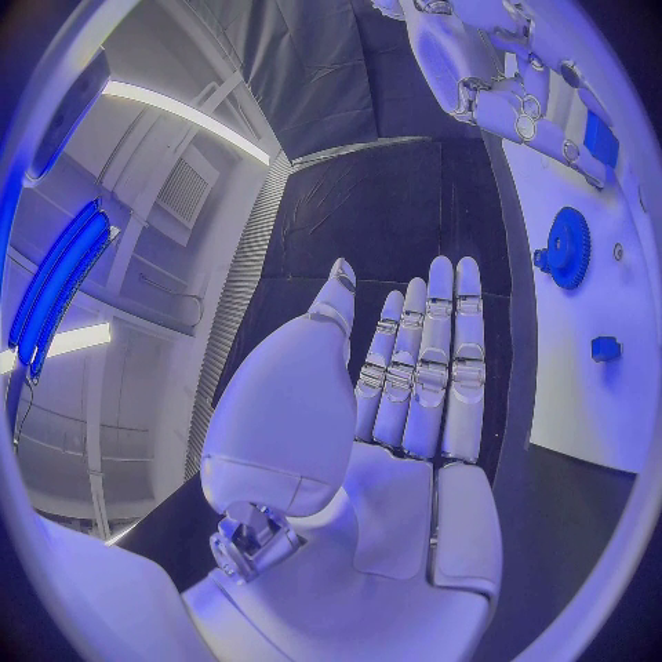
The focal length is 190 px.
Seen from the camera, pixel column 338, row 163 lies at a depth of 1.064 meters.
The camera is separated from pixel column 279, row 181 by 1.439 meters.
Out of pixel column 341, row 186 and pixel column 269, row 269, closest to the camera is pixel column 341, row 186.
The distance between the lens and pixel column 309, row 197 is 1.113 meters.
